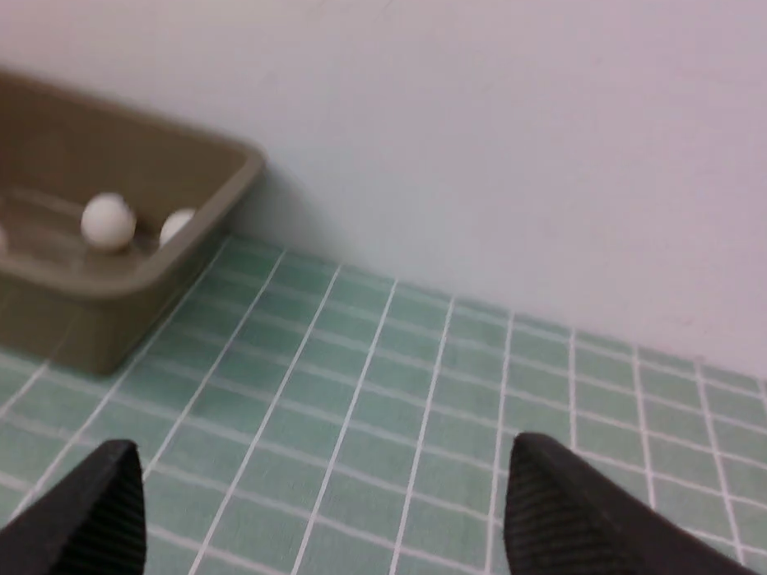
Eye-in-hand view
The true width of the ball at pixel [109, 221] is 1.4 inches.
